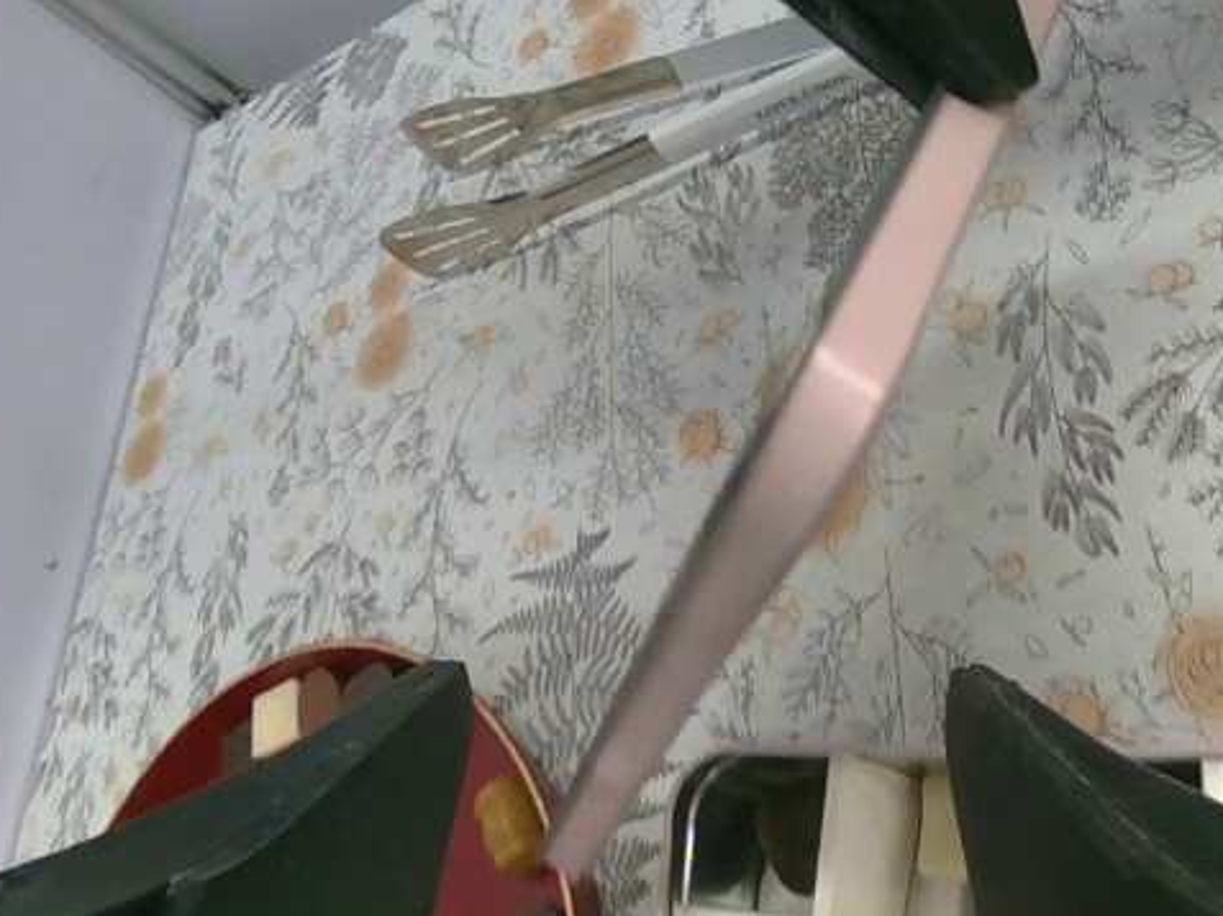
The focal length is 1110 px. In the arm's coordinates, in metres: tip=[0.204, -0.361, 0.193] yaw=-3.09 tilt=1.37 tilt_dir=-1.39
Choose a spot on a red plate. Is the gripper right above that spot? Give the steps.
Red plate: pixel (483, 901)
Where the gripper would land: (710, 681)
Gap right in the picture ~ -0.205 m
Gap up in the picture ~ 0.008 m (measured parallel to the ground, though from here the point appears below the landing spot)
Picture right, in the arm's axes = (cos(yaw), sin(yaw)) = (cos(-3.09), sin(-3.09)) = (-0.999, -0.052)
Picture up, in the arm's axes = (-sin(yaw), cos(yaw)) = (0.052, -0.999)
Move = gap right * picture right + gap up * picture up = -0.205 * (-0.999, -0.052) + 0.008 * (0.052, -0.999) = (0.205, 0.003) m
Target = tip + move = (0.204, -0.361) + (0.205, 0.003) = (0.409, -0.358) m
Length of the move = sqrt(0.205**2 + 0.003**2) = 0.205 m
Lined up (within 0.02 m)? 0.205 >= 0.02, so no
